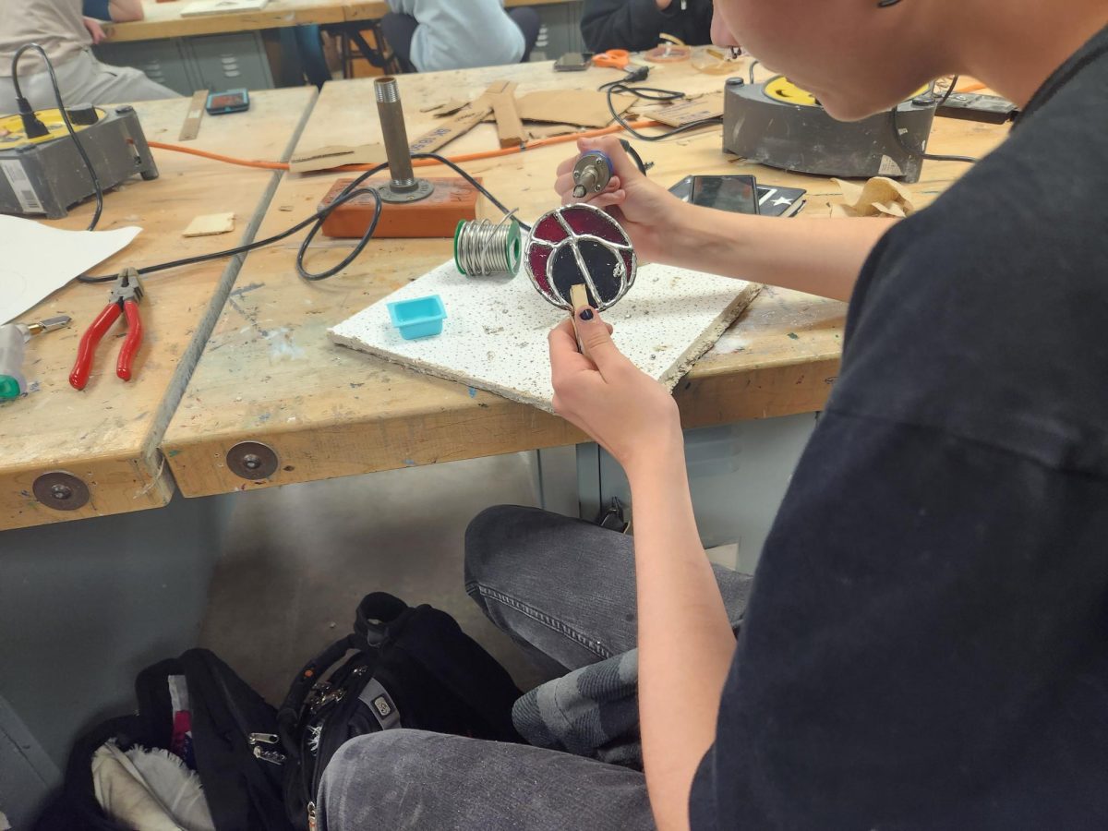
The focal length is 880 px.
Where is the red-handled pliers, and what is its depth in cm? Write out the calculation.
Location: (104, 322)
Opposite edges: (82, 389), (138, 272)
Size in the image = √((138 - 82)² + (389 - 272)²) = 130 px
Real size ≈ 11.3 cm
Depth = focal length · real size / size in the image = 880 · 11.3 / 130 = 76.5 cm
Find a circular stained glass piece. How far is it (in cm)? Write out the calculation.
Location: (580, 256)
Opposite edges: (528, 238), (633, 275)
Size in the image = √((633 - 528)² + (275 - 238)²) = 111 px
Real size ≈ 9.7 cm
Depth = focal length · real size / size in the image = 880 · 9.7 / 111 = 76.9 cm
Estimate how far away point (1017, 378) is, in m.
0.405
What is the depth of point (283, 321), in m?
0.796
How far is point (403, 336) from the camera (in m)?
0.739
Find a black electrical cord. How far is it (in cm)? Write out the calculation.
Location: (317, 226)
Opposite edges: (78, 279), (480, 183)
Size in the image = √((480 - 78)² + (279 - 183)²) = 413 px
Real size ≈ 43.6 cm
Depth = focal length · real size / size in the image = 880 · 43.6 / 413 = 92.9 cm
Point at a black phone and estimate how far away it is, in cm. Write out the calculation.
Location: (720, 193)
Opposite edges: (670, 187), (757, 198)
Size in the image = √((757 - 670)² + (198 - 187)²) = 88 px
Real size ≈ 9.5 cm
Depth = focal length · real size / size in the image = 880 · 9.5 / 88 = 95.0 cm
